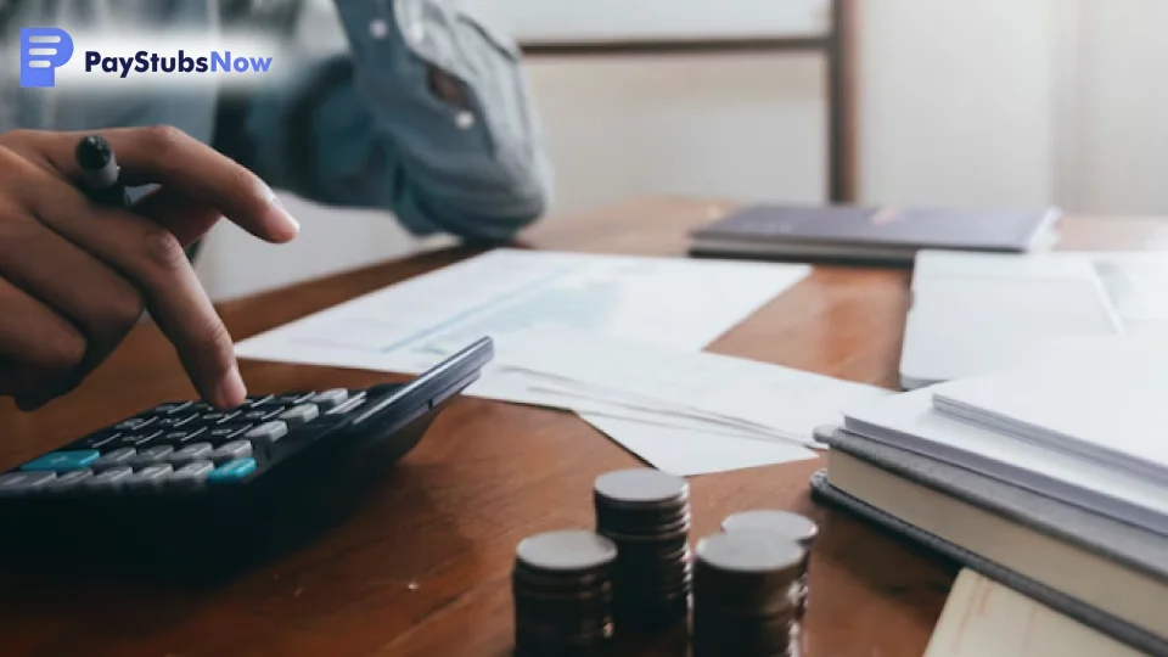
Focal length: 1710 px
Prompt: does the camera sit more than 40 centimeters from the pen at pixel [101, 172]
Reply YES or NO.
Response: YES

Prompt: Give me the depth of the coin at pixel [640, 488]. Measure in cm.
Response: About 43.5 centimeters

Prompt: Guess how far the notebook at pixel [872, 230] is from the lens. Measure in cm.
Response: About 93.4 centimeters

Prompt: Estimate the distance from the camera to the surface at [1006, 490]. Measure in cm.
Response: About 44.6 centimeters

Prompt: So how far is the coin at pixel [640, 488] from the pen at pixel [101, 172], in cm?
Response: About 19.7 centimeters

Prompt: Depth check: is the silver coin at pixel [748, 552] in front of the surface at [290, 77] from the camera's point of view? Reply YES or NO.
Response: YES

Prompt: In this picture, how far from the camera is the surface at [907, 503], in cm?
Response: About 47.3 centimeters

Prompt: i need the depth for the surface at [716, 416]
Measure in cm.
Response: About 58.3 centimeters

